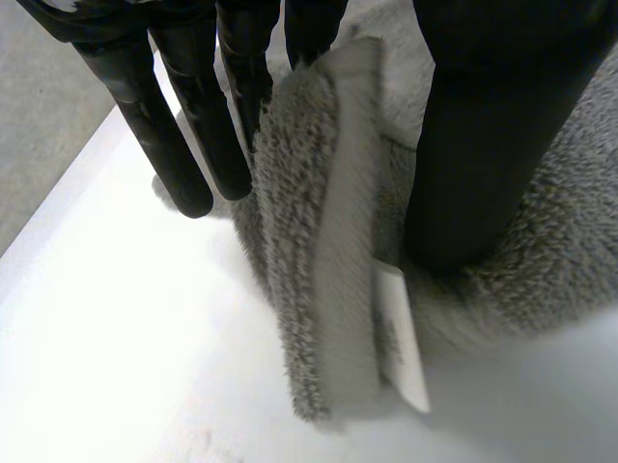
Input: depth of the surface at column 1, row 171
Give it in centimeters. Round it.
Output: Along the camera's viewing axis, the surface at column 1, row 171 is 54 centimeters out.
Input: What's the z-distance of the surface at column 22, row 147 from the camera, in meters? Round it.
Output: In this image, the depth of the surface at column 22, row 147 is roughly 0.56 meters.
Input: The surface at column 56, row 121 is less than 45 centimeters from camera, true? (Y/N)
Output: N
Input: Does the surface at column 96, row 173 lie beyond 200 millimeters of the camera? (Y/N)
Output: Y
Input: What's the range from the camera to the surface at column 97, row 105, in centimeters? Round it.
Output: The distance from the camera to the surface at column 97, row 105 is 61 centimeters.
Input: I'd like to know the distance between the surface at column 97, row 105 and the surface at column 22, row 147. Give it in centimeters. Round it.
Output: The segment joining the surface at column 97, row 105 and the surface at column 22, row 147 has a length of 12 centimeters.
